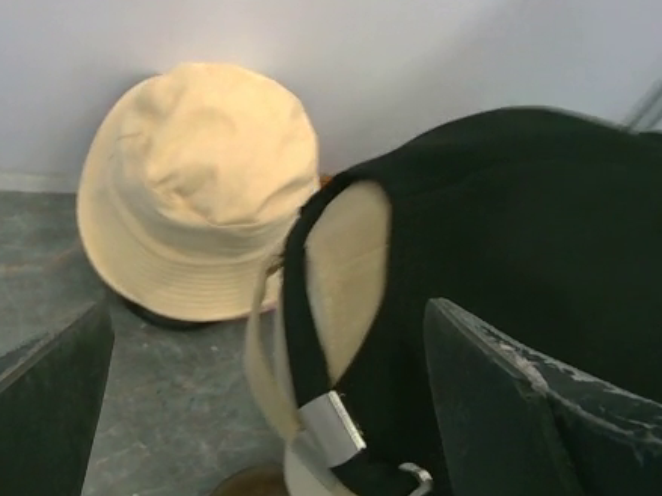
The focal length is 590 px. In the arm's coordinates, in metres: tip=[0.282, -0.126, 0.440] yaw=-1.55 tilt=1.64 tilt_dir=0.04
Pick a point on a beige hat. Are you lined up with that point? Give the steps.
Beige hat: at (199, 175)
Going straight down, the gripper lands: below the picture
Offset right in the picture ≈ -0.003 m
Offset up in the picture ≈ 0.264 m
Picture right, in the arm's axes = (cos(yaw), sin(yaw)) = (cos(-1.55), sin(-1.55)) = (0.021, -1.000)
Picture up, in the arm's axes = (-sin(yaw), cos(yaw)) = (1.000, 0.021)
Move = offset right × picture right + offset up × picture up = -0.003 × (0.021, -1.000) + 0.264 × (1.000, 0.021) = (0.264, 0.009) m
Goal = tip + move = (0.282, -0.126) + (0.264, 0.009) = (0.546, -0.117) m
Length of the move = √(0.264² + 0.009²) = 0.264 m
Lined up (within 0.02 m)? 0.264 ≥ 0.02, so no
